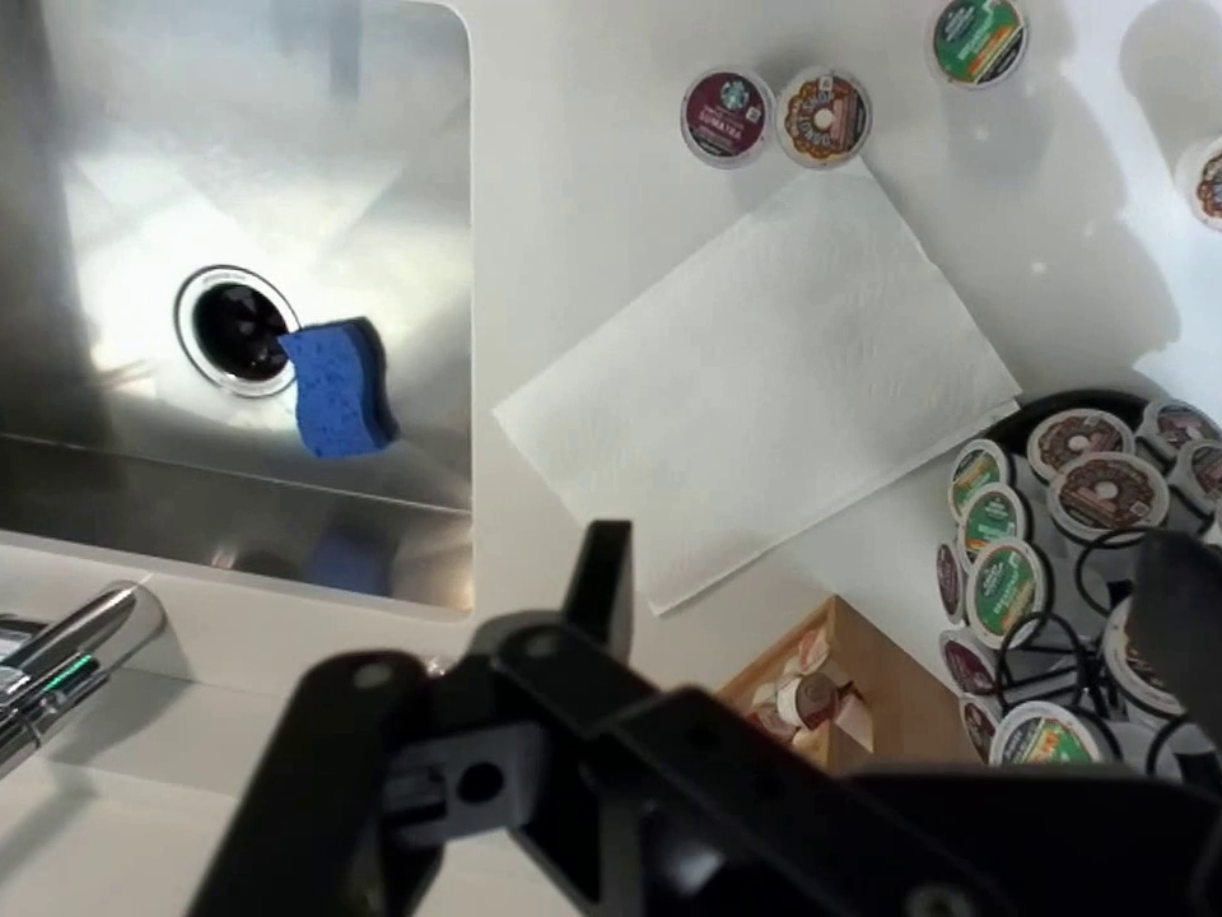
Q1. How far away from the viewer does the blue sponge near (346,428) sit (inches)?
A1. 32.2 in

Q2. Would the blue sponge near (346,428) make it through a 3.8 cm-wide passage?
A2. No

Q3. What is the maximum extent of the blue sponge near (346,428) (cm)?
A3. 11.7 cm

